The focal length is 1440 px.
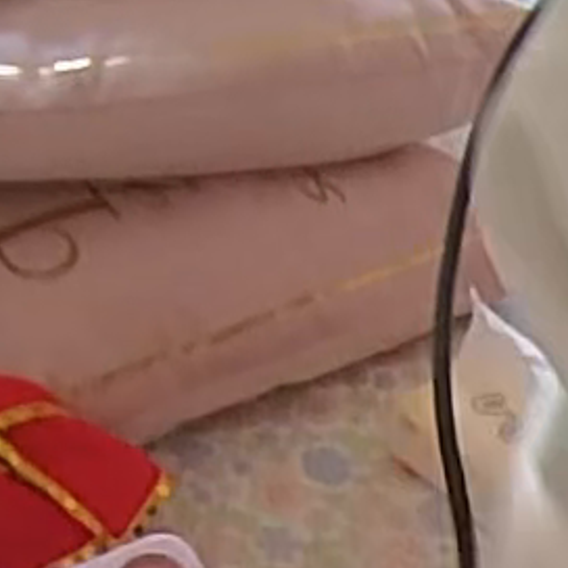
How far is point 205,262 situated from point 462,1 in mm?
204

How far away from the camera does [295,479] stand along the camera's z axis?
0.74 m

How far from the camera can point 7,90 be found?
63.0 centimetres

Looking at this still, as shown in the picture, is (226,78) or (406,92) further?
(406,92)

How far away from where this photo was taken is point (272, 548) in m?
0.71

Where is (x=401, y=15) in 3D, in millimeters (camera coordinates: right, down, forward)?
(63, -143, 762)

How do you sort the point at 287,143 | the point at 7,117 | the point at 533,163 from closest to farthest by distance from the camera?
the point at 533,163, the point at 7,117, the point at 287,143

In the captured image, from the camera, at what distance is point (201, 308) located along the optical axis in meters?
0.71

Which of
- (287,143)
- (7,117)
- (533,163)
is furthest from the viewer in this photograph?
(287,143)

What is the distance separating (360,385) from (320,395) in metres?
0.02

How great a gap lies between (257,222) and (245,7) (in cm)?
11.1

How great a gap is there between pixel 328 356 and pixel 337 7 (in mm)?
183

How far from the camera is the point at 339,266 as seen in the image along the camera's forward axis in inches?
29.69

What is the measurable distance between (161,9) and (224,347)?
0.17 metres

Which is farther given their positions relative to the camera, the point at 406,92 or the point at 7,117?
the point at 406,92

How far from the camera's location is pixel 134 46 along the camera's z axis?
673 mm

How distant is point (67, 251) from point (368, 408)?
0.19m

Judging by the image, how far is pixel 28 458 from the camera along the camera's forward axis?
0.64 m

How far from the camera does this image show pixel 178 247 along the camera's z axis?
0.72 meters

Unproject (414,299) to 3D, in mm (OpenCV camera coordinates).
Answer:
(70, 8, 776)

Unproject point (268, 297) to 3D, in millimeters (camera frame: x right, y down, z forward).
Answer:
(-8, 7, 726)

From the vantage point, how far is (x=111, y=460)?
66.3 cm
